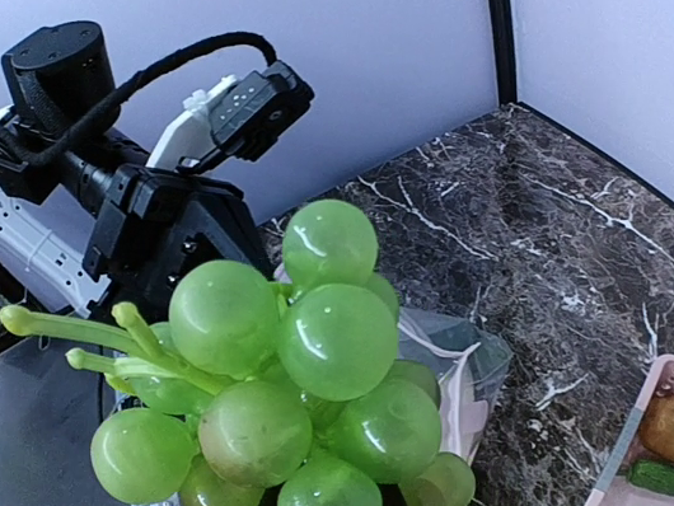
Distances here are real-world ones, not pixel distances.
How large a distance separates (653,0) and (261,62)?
56.8cm

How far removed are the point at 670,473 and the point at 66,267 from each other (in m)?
0.667

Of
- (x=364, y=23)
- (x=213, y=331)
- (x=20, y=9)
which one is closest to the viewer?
(x=213, y=331)

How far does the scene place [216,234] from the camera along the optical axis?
211 mm

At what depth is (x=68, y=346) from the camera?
0.640 m

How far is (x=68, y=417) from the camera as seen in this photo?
0.542 metres

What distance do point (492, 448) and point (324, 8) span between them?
2.039 feet

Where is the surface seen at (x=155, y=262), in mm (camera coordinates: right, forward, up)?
(-97, 219, -6)

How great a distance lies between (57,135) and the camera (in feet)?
0.697

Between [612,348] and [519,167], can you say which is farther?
[519,167]

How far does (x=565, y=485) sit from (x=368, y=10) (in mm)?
684

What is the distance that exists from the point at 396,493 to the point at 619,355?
1.496ft

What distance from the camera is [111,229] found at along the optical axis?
19.9 centimetres

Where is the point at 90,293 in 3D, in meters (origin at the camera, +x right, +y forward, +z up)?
(-0.284, 0.448, -0.048)

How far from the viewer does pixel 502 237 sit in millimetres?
563

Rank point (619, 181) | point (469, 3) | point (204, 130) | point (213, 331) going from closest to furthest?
point (213, 331), point (204, 130), point (619, 181), point (469, 3)

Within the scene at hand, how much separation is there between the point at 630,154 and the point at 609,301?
0.293m

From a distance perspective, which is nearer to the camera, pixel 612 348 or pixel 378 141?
pixel 612 348

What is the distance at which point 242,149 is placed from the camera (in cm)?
22.7

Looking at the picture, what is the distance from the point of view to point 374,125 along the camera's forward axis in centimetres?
72.9

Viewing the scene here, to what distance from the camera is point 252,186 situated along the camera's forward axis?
27.81 inches

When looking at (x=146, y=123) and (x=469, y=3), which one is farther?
(x=469, y=3)

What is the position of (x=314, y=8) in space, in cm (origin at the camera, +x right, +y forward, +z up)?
(-3.2, 57.8, 36.3)
